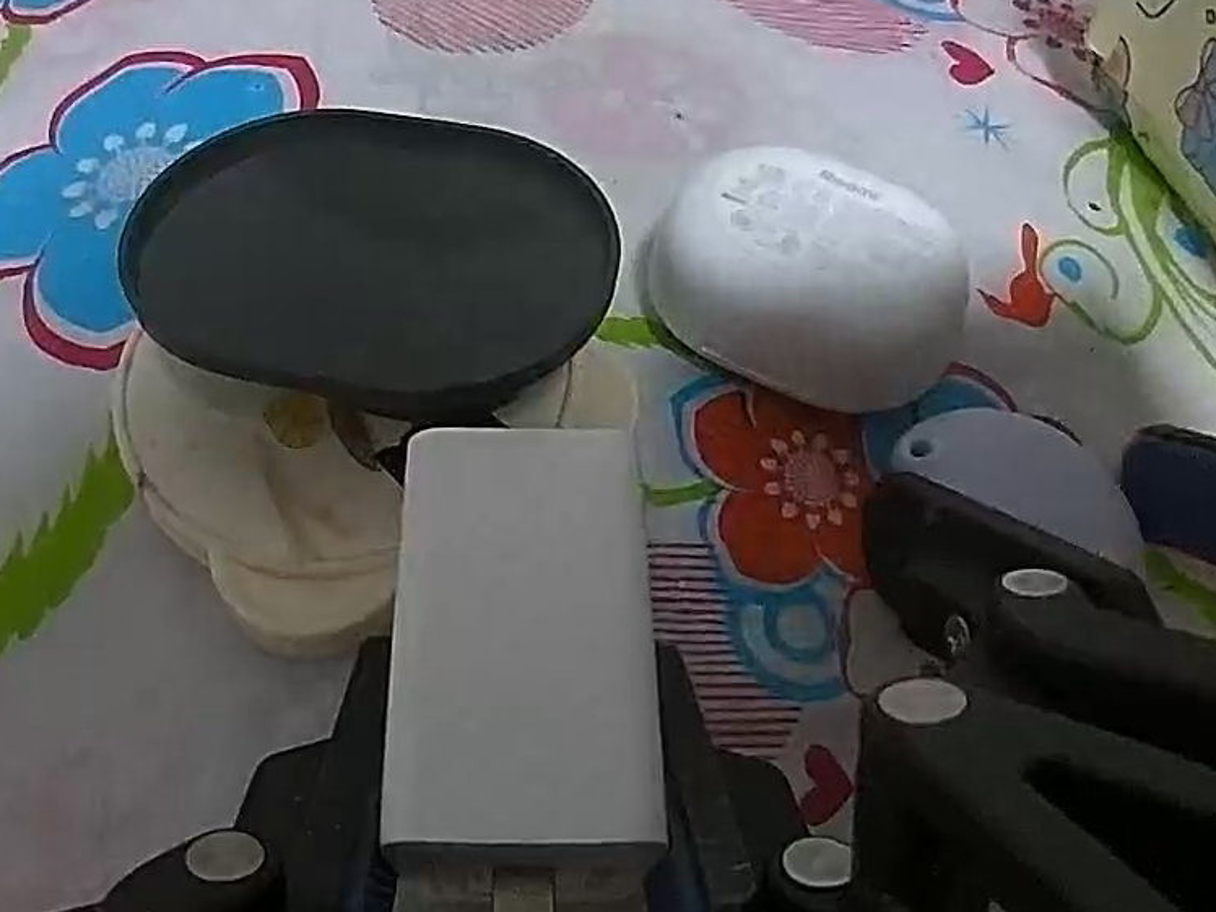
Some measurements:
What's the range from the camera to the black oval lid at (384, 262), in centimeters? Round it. 14 cm
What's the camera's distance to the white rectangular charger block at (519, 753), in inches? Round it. 3 in
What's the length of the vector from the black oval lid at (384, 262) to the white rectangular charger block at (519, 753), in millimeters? 77 mm
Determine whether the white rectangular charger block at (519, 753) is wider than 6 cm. no
